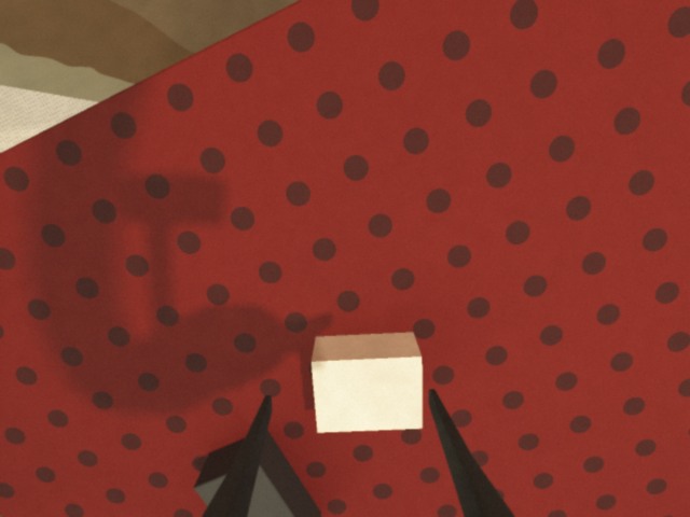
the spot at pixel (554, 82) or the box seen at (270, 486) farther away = The box seen at (270, 486).
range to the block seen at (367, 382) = 27 centimeters.
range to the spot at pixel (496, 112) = 26 centimeters.
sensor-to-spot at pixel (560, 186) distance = 27 centimeters.
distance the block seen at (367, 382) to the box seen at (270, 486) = 11 centimeters.
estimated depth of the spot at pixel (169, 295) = 30 centimeters.
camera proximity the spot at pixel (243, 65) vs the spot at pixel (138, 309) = The spot at pixel (243, 65).
